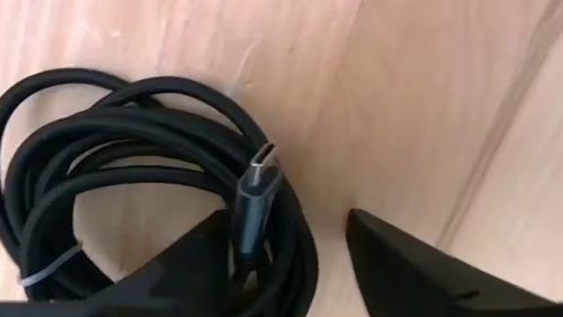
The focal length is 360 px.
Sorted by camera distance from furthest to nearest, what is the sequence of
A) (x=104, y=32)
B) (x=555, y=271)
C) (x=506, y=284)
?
(x=555, y=271) → (x=104, y=32) → (x=506, y=284)

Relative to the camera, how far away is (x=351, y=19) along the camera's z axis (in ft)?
0.300

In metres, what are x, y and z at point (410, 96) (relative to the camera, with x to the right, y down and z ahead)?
(0.033, -0.016, 0.096)

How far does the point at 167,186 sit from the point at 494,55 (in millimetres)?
91

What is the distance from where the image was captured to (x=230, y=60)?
3.52 inches

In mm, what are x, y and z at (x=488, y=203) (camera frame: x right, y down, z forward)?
(58, 13, 104)

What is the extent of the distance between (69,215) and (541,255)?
133 millimetres

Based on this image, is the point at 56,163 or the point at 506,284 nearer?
the point at 506,284

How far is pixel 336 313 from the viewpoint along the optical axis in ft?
0.356

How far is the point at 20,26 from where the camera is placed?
3.37 inches

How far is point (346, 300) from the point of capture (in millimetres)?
108

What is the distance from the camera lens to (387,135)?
9.8 cm

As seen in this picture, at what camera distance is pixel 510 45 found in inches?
3.76

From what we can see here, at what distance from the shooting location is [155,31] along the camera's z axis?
86mm

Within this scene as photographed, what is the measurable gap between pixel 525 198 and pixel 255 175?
78 mm

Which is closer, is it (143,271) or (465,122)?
(143,271)

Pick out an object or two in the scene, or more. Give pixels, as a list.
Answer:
- coiled black USB-C cable (119, 188)

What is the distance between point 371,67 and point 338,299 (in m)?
0.067
